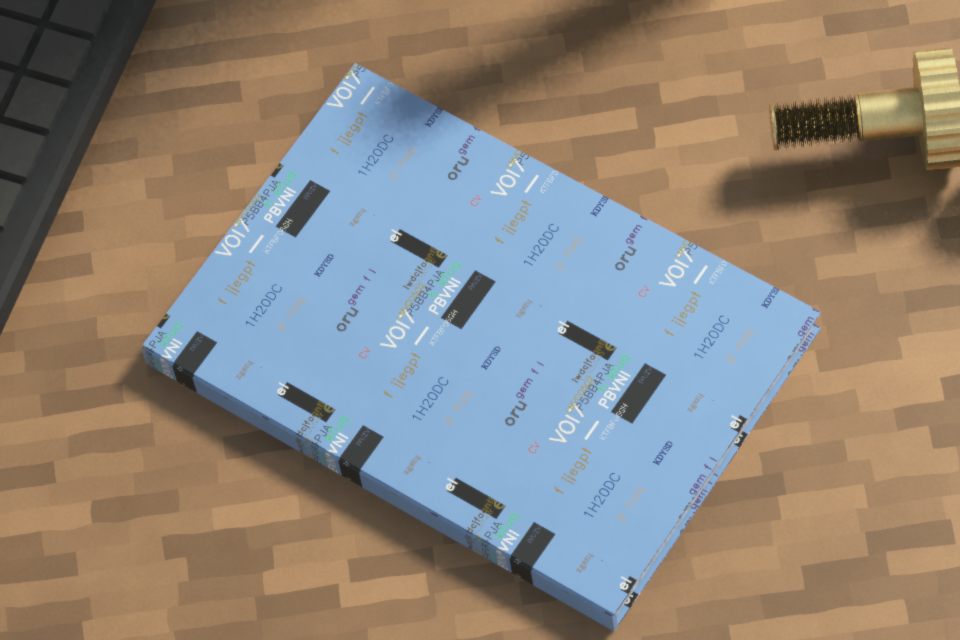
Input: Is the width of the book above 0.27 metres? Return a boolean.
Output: false
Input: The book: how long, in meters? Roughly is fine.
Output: 0.2 metres
